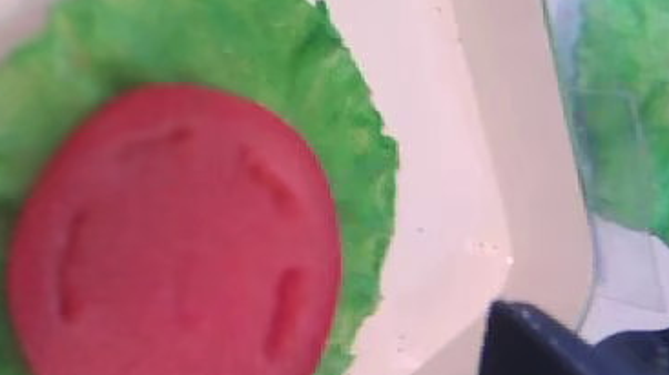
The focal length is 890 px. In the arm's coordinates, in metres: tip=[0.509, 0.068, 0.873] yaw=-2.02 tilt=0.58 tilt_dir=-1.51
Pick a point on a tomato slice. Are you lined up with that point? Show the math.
Tomato slice: pixel (172, 275)
Spot straight below the gripper: (61, 248)
Error right in the image ≈ 0.023 m
Error up in the image ≈ -0.008 m
Image right, in the arm's axes = (cos(yaw), sin(yaw)) = (cos(-2.02), sin(-2.02)) = (-0.434, -0.901)
Image up, in the arm's axes = (-sin(yaw), cos(yaw)) = (0.901, -0.434)
Move = error right × image right + error up × image up = 0.023 × (-0.434, -0.901) + (-0.008) × (0.901, -0.434) = (-0.017, -0.017) m
Goal = tip + move = (0.509, 0.068) + (-0.017, -0.017) = (0.492, 0.051) m
Length of the move = √((-0.017)² + (-0.017)²) = 0.024 m
Lined up (within 0.02 m)? 0.024 ≥ 0.02, so no
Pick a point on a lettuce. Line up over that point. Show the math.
Lettuce: pixel (347, 124)
Spot straight below the gripper: (61, 248)
Error right in the image ≈ 0.088 m
Error up in the image ≈ 0.018 m
Image right, in the arm's axes = (cos(yaw), sin(yaw)) = (cos(-2.02), sin(-2.02)) = (-0.434, -0.901)
Image up, in the arm's axes = (-sin(yaw), cos(yaw)) = (0.901, -0.434)
Move = error right × image right + error up × image up = 0.088 × (-0.434, -0.901) + 0.018 × (0.901, -0.434) = (-0.022, -0.087) m
Goal = tip + move = (0.509, 0.068) + (-0.022, -0.087) = (0.487, -0.019) m
Length of the move = √((-0.022)² + (-0.087)²) = 0.090 m
Lined up before moving (within 0.02 m)? 0.090 ≥ 0.02, so no
